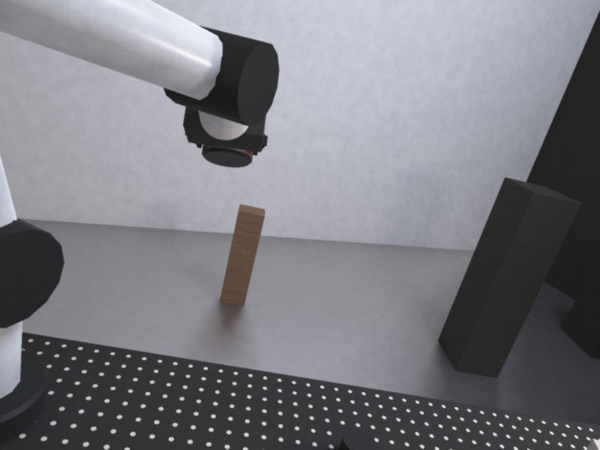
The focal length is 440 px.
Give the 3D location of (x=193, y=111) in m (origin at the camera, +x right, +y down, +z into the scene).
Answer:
(-0.148, -0.159, 0.620)

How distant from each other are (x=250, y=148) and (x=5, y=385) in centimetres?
42.3

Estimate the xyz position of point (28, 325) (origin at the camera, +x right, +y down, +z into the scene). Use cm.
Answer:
(-102.2, 38.0, 167.1)

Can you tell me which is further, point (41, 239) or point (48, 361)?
point (48, 361)

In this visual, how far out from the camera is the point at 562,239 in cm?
187.4

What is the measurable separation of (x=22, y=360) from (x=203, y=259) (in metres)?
2.058

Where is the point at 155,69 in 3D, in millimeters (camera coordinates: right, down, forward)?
(-135, -145, 413)

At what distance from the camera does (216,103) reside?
1.582 feet

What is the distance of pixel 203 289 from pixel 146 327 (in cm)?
43.2

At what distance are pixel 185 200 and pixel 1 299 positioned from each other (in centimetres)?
244.0

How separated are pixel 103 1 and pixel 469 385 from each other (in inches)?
82.51

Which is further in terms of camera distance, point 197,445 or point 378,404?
point 378,404

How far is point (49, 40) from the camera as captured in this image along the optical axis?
343 mm

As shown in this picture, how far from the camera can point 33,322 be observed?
1.697 meters

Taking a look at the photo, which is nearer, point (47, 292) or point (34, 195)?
point (47, 292)

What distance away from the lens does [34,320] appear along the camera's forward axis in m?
1.705

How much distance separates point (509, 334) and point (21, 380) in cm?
203.5

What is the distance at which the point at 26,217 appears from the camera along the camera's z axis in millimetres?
2458

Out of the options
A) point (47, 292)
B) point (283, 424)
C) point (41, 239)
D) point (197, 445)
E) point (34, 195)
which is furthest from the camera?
point (34, 195)

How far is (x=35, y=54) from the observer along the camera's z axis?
217.7 centimetres

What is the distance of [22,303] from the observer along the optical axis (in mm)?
400

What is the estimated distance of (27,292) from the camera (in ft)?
1.315

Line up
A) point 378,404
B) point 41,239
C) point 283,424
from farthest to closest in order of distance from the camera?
point 378,404, point 283,424, point 41,239
